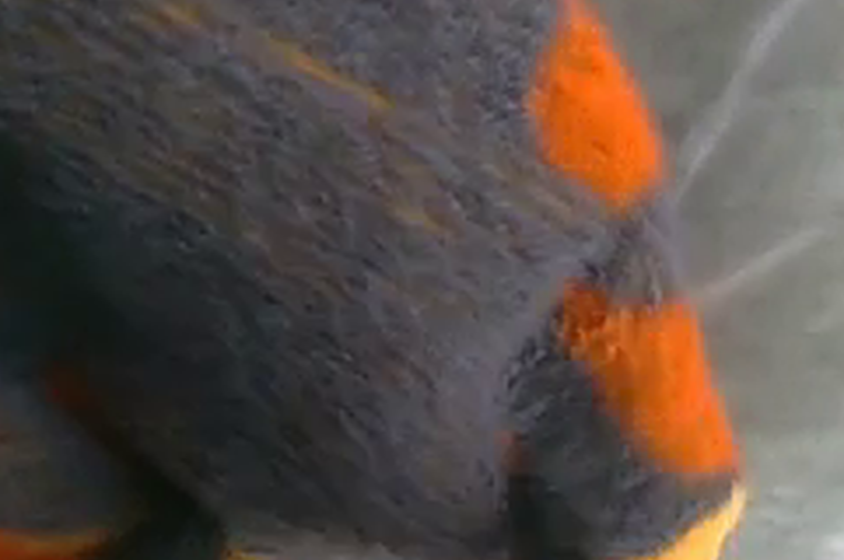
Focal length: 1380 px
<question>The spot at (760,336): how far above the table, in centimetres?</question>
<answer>0.0cm</answer>
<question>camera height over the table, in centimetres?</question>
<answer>10.5cm</answer>
